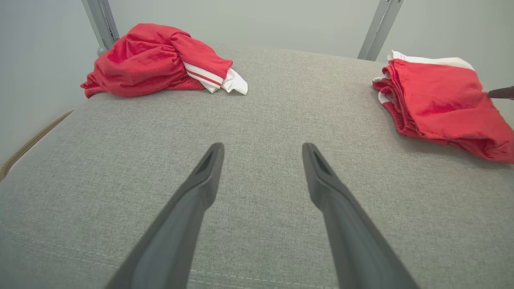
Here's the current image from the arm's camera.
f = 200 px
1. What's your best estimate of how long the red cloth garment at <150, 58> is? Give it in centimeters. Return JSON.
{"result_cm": 17.1}
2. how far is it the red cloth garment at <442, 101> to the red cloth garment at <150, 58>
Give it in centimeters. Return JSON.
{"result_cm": 38.4}
